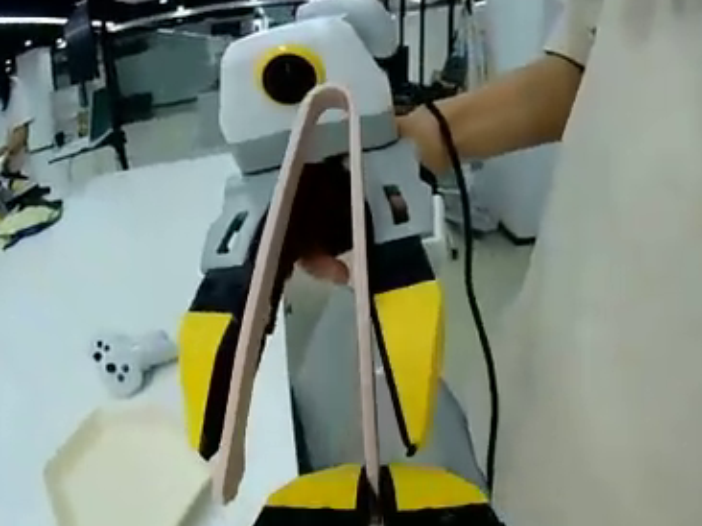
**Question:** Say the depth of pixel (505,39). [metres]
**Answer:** 1.990 m

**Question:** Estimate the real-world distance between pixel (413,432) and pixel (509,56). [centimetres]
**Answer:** 241.7 cm

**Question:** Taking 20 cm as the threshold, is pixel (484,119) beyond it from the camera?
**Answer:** yes

